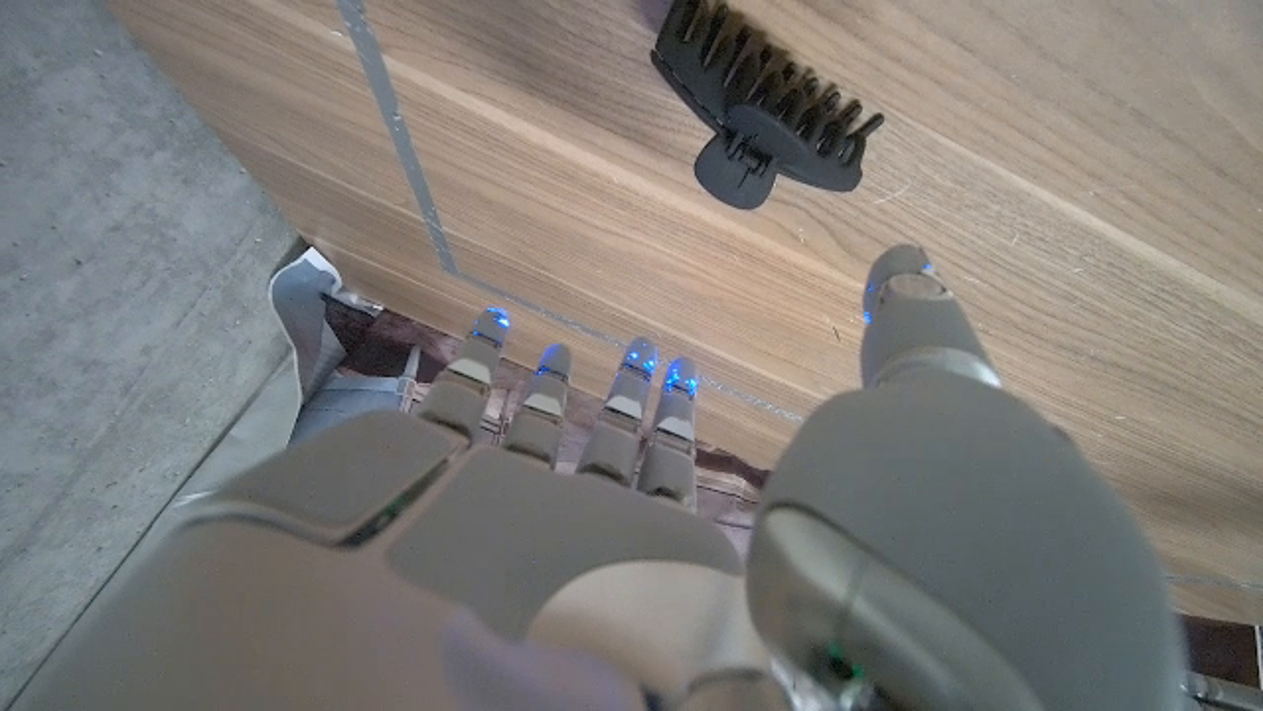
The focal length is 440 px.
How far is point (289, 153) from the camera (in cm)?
40.8
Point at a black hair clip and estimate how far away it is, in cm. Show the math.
Location: (782, 119)
Opposite edges: (651, 52), (848, 190)
Span in pixels = sqrt((848 - 651)**2 + (190 - 52)**2) = 241 px
True span ~ 10.4 cm
Depth = focal length * true span / span in pixels = 440 * 10.4 / 241 = 19.0 cm
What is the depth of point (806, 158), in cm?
18.5
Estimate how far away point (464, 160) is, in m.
0.334
